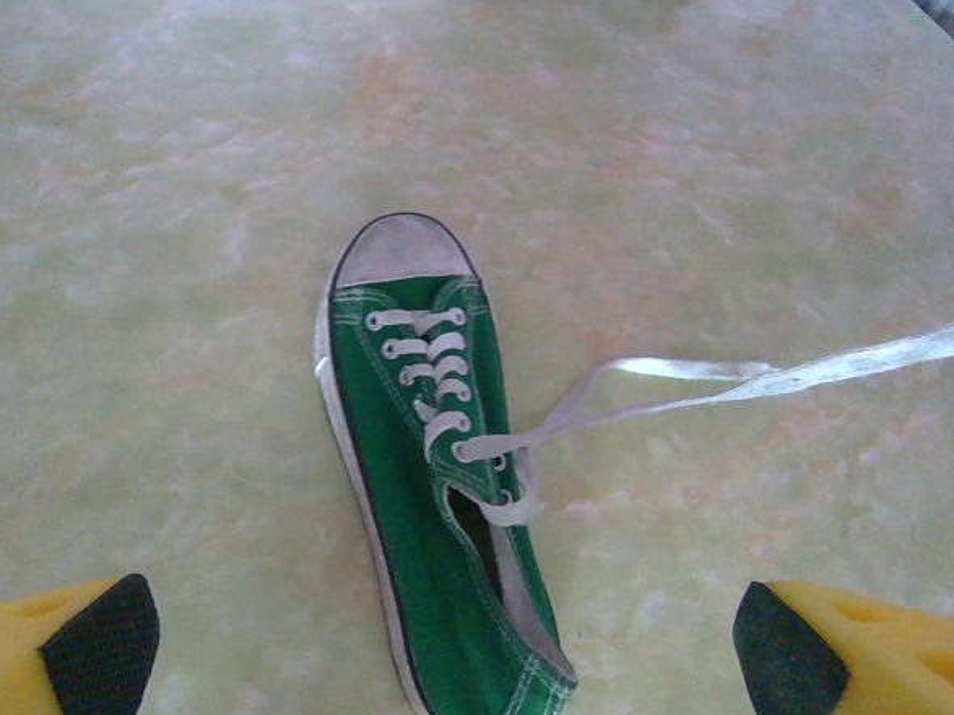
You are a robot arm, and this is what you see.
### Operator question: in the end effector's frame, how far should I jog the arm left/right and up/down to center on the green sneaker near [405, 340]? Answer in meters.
0.021 m left, 0.061 m down

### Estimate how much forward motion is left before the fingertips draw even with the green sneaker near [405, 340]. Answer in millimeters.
roughly 200 mm

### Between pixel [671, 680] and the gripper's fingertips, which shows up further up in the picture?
the gripper's fingertips

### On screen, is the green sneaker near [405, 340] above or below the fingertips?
above

